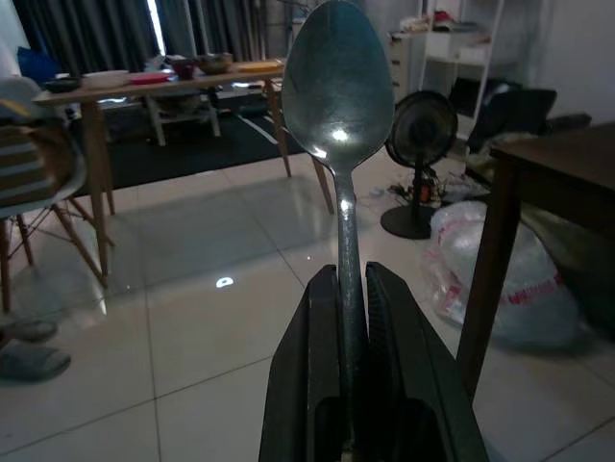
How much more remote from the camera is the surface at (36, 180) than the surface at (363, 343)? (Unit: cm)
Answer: 112.3 centimeters
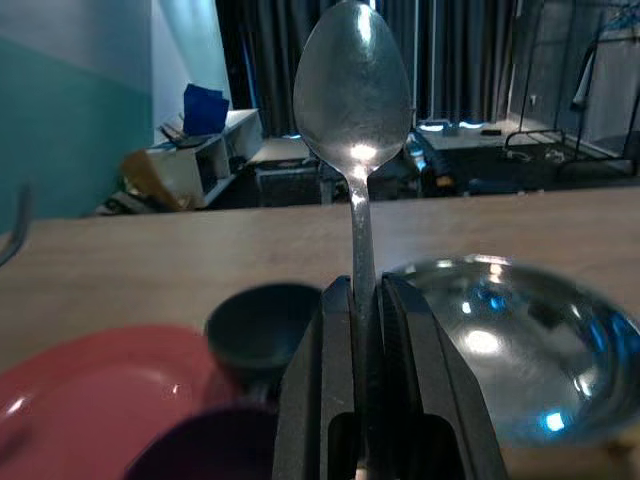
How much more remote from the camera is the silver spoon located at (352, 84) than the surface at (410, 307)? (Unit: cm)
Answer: 5.5 centimeters
